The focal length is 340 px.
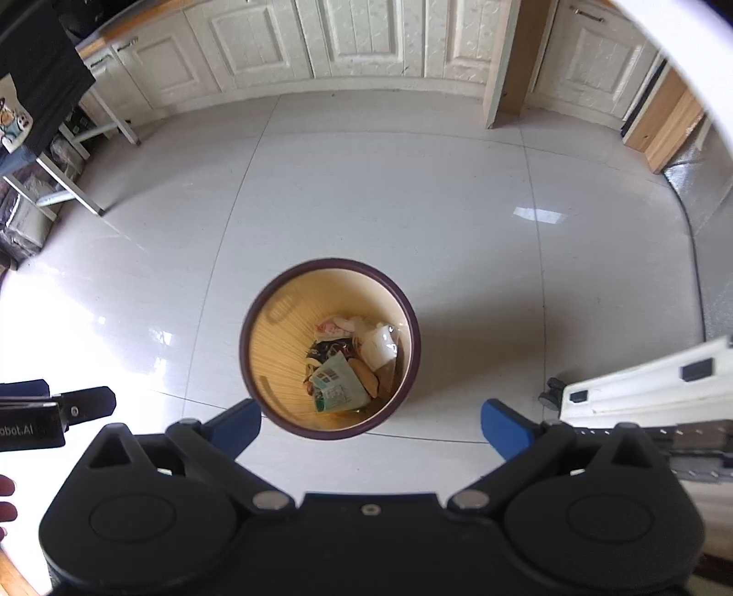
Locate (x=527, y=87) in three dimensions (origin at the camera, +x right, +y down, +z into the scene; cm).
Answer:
(43.9, -66.0, 74.2)

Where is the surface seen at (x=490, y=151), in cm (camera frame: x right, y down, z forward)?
(31.6, -45.2, 81.4)

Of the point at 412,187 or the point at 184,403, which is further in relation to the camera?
the point at 412,187

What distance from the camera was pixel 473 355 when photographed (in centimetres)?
66.7

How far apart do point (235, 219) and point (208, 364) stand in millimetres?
376

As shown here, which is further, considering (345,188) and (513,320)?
(345,188)

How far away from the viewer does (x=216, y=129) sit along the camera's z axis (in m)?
0.941

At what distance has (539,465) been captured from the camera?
0.067m

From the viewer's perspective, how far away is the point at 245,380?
0.430 meters

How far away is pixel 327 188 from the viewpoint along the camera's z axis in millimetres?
813

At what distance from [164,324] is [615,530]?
907 millimetres

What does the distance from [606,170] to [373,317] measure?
0.847m

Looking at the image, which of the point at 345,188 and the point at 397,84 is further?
the point at 397,84

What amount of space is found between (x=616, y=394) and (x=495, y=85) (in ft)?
2.555

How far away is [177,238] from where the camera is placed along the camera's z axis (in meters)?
0.816

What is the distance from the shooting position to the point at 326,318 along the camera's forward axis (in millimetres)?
608

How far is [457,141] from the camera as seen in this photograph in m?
0.832

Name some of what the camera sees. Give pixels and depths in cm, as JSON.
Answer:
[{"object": "trash", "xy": [352, 361], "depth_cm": 61.2}]
